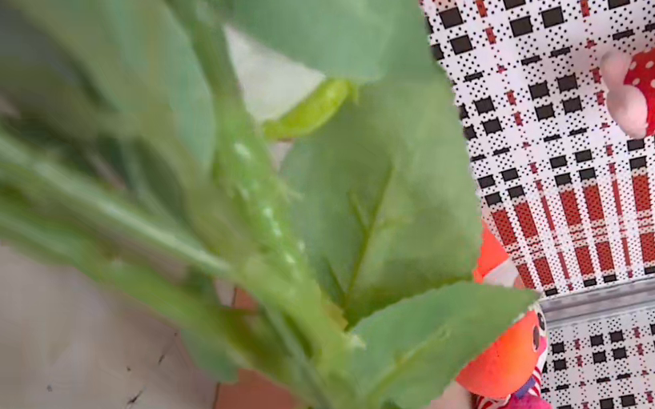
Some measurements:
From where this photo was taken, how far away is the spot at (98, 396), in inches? The depth of the spot at (98, 396) is 8 in.
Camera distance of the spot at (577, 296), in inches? The spot at (577, 296) has a depth from the camera of 33 in.
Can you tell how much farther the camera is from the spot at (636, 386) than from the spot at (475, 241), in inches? The offset in depth of the spot at (636, 386) relative to the spot at (475, 241) is 25 in.
